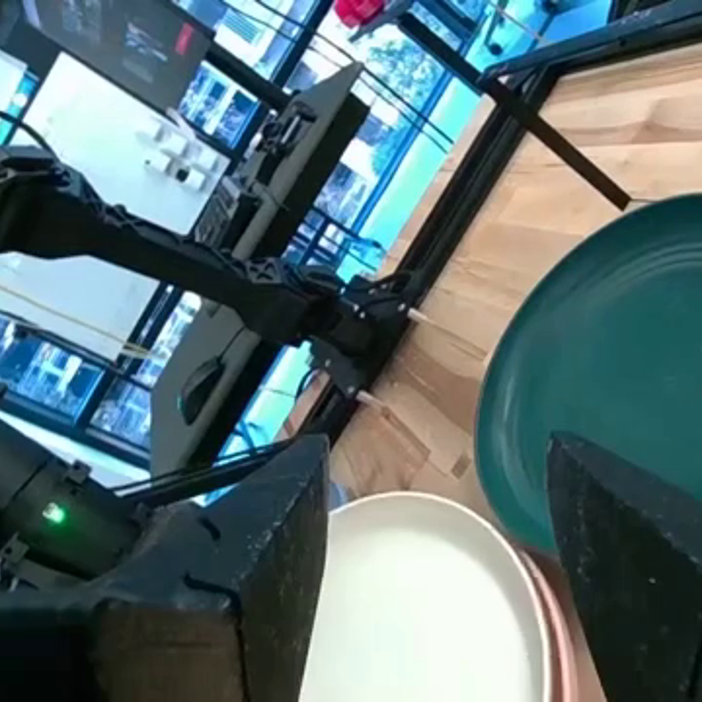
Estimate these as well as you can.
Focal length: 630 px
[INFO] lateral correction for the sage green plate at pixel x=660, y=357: 136 millimetres right
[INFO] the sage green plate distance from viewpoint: 331 millimetres
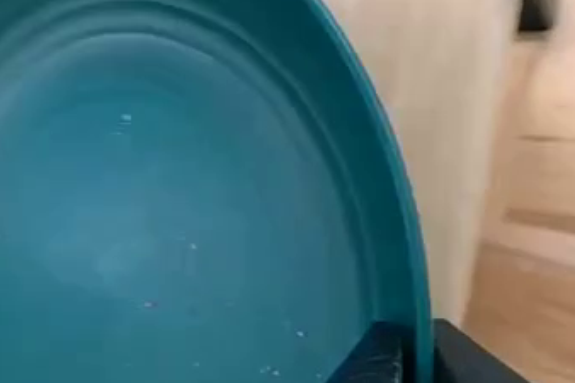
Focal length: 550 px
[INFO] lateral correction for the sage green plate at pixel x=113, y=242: 73 millimetres left
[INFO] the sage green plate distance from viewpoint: 138 millimetres
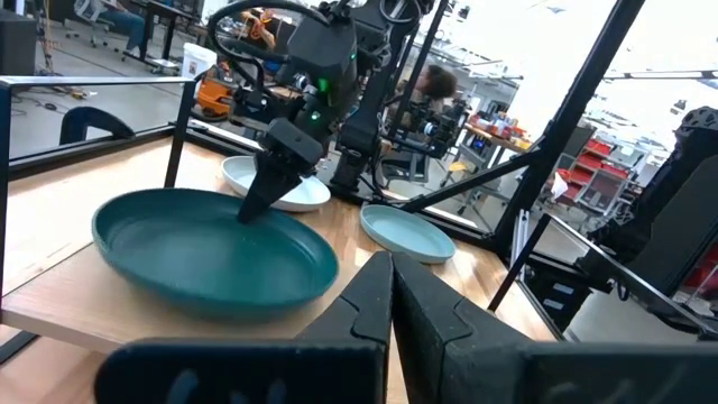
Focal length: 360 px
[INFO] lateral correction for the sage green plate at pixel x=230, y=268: 128 millimetres left
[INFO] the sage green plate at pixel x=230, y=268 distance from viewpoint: 325 millimetres
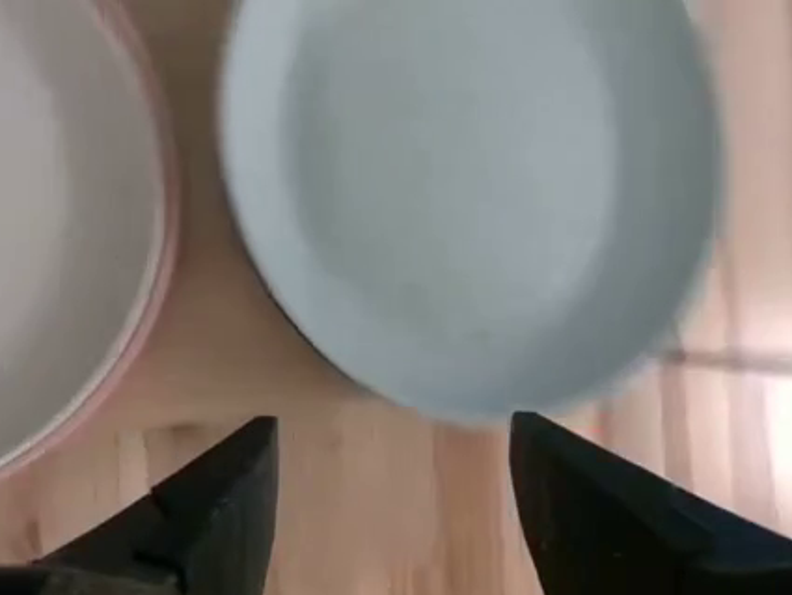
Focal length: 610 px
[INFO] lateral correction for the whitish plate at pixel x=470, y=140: 41 millimetres right
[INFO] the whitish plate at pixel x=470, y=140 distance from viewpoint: 242 millimetres
